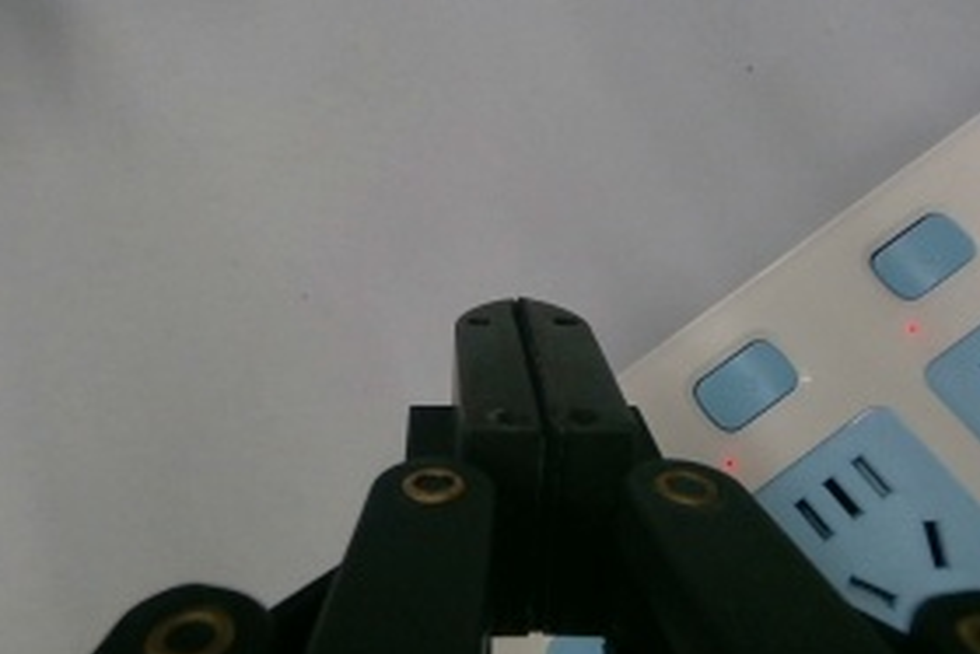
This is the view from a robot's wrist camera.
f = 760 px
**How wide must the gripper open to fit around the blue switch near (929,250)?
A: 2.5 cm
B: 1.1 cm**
B

